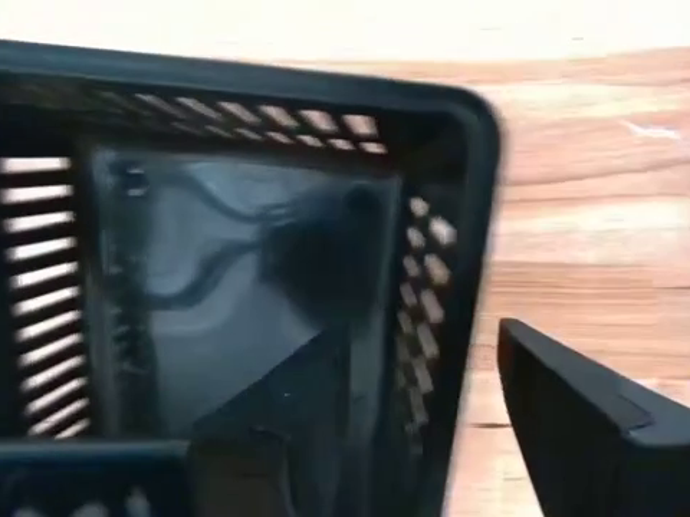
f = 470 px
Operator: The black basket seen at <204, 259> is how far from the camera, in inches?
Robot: 5.6
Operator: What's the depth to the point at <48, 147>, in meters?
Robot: 0.134
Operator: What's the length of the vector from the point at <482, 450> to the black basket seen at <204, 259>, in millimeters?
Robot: 103
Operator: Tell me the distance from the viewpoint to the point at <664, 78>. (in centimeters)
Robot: 10.7
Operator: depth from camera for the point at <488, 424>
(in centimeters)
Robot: 13.8
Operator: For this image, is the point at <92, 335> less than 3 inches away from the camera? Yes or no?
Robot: No
